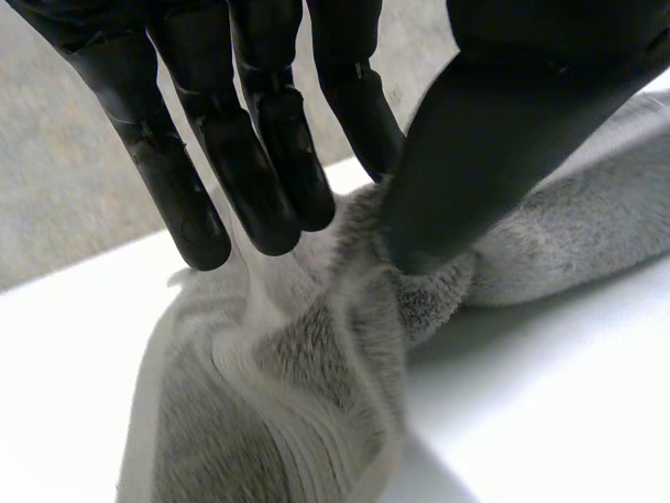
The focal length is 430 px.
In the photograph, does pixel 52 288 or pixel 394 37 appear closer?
pixel 52 288

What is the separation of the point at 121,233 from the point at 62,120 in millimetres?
171

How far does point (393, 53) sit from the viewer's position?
29.37 inches

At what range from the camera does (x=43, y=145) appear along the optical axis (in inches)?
22.75

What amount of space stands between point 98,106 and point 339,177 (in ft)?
1.15

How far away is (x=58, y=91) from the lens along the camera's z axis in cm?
57.0

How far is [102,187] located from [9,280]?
0.18 metres

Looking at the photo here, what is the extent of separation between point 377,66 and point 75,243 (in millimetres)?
557

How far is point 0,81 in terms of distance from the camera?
0.54 m

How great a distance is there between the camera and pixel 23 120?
562 millimetres

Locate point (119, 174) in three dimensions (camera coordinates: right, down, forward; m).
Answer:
(-0.314, -0.112, 0.623)

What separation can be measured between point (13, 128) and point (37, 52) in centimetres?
10.3

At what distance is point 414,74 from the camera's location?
0.77 m

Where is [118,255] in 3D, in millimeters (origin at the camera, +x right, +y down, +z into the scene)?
(-302, 6, 595)

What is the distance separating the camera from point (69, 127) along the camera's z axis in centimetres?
58.4

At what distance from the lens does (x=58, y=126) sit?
57.9 centimetres

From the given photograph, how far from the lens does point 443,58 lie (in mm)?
788

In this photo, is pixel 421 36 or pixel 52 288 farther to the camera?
pixel 421 36

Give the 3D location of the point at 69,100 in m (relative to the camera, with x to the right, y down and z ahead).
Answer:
(-0.358, -0.204, 0.577)

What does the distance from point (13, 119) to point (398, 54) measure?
58.9 centimetres
